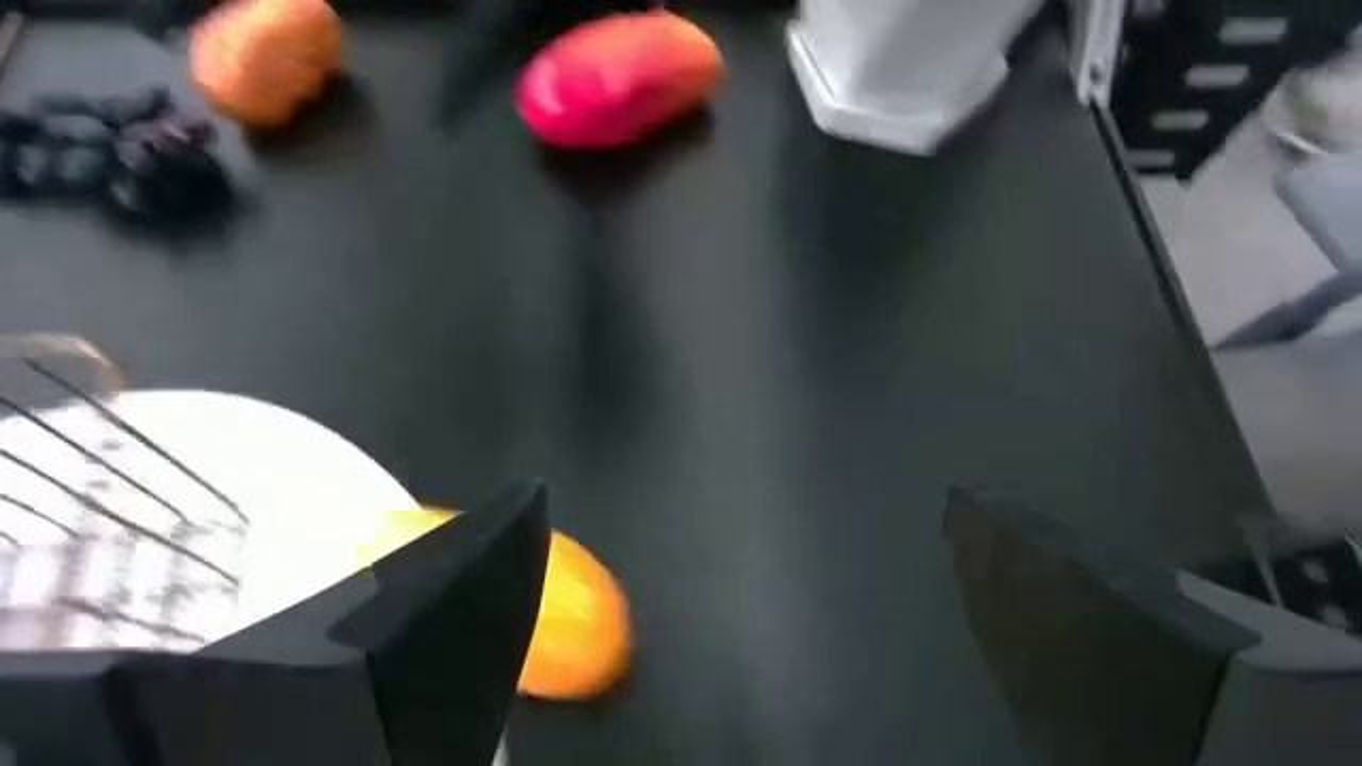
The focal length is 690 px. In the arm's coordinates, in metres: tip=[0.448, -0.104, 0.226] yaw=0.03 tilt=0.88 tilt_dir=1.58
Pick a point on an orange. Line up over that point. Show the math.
Orange: at (584, 637)
Going straight down, the gripper lands at: (701, 688)
Error right in the picture ≈ -0.046 m
Error up in the picture ≈ 0.012 m
Picture right, in the arm's axes = (cos(yaw), sin(yaw)) = (cos(0.03), sin(0.03)) = (1.000, 0.030)
Picture up, in the arm's axes = (-sin(yaw), cos(yaw)) = (-0.030, 1.000)
Move = error right × picture right + error up × picture up = -0.046 × (1.000, 0.030) + 0.012 × (-0.030, 1.000) = (-0.046, 0.011) m
New position = tip + move = (0.448, -0.104) + (-0.046, 0.011) = (0.402, -0.093) m
Length of the move = √((-0.046)² + 0.011²) = 0.047 m
Lined up before the move (within 0.02 m)? 0.047 ≥ 0.02, so no
